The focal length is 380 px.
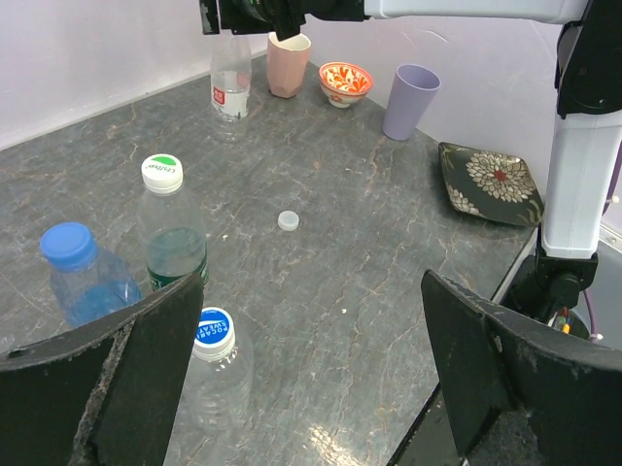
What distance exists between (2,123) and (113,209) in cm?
23.9

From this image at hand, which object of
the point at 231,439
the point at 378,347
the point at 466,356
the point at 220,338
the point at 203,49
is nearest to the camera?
the point at 466,356

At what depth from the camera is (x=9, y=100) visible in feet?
1.896

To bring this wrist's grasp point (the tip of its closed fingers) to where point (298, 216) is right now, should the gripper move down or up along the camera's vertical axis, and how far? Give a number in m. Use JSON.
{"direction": "up", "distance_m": 0.046}

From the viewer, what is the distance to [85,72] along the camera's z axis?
64.0cm

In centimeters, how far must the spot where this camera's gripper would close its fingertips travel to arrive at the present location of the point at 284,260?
40.6

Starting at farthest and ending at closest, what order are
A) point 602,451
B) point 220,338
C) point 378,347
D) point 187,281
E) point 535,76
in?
1. point 535,76
2. point 378,347
3. point 220,338
4. point 187,281
5. point 602,451

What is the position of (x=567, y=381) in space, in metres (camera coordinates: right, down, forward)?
(0.043, 0.025, 0.065)

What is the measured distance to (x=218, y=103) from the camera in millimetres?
619

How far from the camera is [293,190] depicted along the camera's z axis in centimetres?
64.3

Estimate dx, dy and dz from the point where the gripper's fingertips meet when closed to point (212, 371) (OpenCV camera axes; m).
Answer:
(-0.073, 0.080, 0.122)

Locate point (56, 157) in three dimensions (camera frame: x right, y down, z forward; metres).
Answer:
(-0.408, -0.120, 0.591)

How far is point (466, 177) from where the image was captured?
0.734 meters

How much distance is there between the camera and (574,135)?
1.195 feet

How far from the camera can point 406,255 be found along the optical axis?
0.601 meters

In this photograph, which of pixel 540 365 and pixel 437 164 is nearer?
pixel 540 365

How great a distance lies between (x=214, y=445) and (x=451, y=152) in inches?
25.44

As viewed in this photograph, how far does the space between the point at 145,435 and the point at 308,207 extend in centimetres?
53.6

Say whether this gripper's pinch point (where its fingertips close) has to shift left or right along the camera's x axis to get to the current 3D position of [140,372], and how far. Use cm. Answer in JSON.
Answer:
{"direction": "left", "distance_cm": 4.3}

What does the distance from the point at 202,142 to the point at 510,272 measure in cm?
57.1

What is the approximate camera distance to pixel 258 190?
62.8 cm

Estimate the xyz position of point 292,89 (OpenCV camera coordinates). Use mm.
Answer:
(-51, -298, 782)

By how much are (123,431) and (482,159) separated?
0.806 m

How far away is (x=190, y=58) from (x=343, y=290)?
595mm

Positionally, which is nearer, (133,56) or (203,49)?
(133,56)

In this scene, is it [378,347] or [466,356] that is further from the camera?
[378,347]

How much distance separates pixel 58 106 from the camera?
64.0cm
